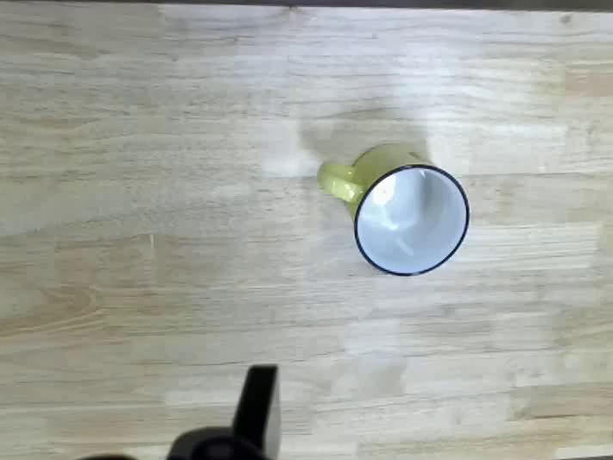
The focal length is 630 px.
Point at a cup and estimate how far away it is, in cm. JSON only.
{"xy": [405, 199], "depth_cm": 58.7}
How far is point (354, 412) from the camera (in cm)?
72.1
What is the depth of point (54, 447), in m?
0.687
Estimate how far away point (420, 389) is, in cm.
71.8
